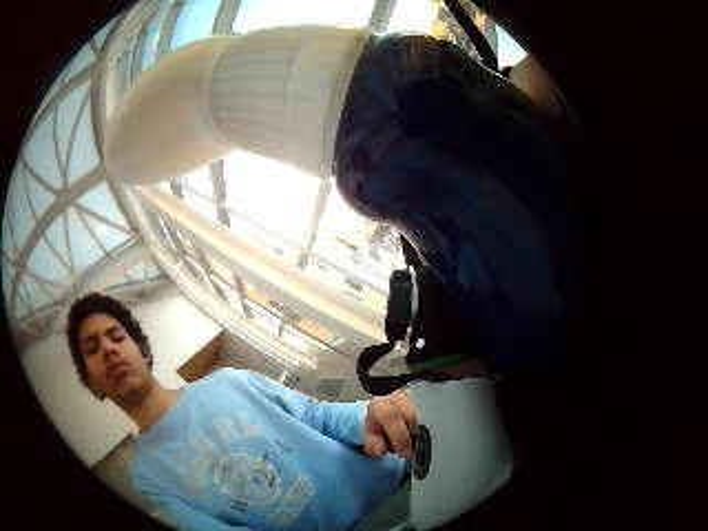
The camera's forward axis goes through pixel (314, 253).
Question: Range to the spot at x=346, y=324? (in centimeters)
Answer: The spot at x=346, y=324 has a depth from the camera of 124.6 centimeters.

